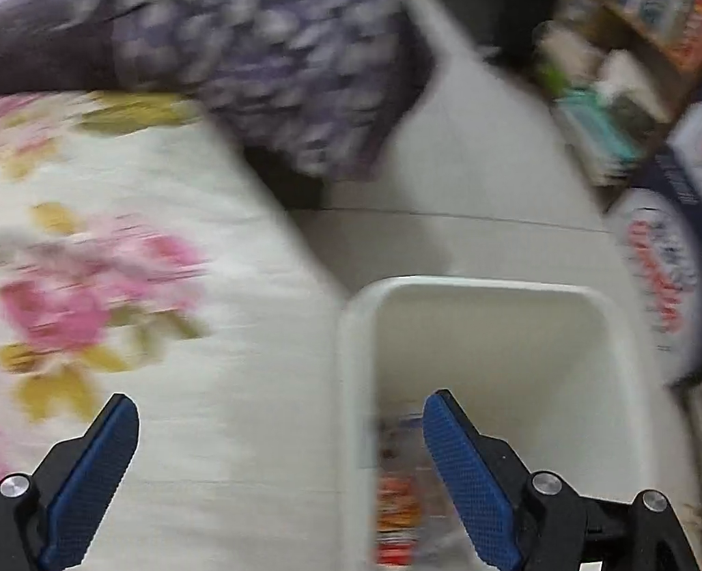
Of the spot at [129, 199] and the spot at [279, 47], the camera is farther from the spot at [279, 47].
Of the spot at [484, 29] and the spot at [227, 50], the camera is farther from the spot at [484, 29].
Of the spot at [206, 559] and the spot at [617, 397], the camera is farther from the spot at [617, 397].
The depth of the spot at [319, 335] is 24.3cm.
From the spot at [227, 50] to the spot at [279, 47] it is 5.2cm.
